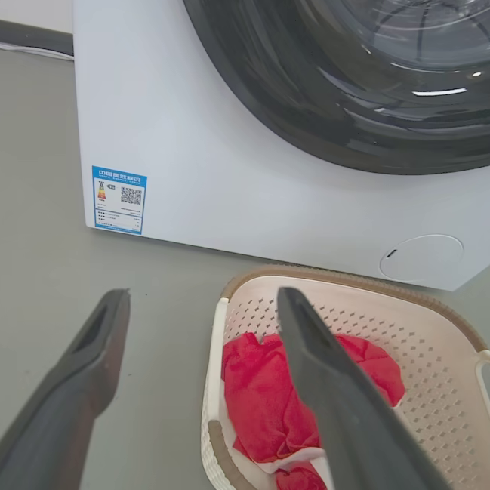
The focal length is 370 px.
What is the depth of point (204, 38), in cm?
34.8
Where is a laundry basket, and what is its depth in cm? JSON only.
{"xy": [370, 309], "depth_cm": 46.2}
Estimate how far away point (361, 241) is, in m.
0.551
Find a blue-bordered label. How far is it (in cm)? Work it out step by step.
Position in the image: (118, 185)
Edge pixels: (94, 198), (143, 203)
Size in the image = sqrt((143 - 94)^2 + (203 - 198)^2) = 49 px
Real size: about 7.6 cm
Depth = focal length * real size / size in the image = 370 * 7.6 / 49 = 57.4 cm
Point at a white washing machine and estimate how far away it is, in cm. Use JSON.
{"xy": [352, 128], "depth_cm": 39.4}
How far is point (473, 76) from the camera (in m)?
0.358
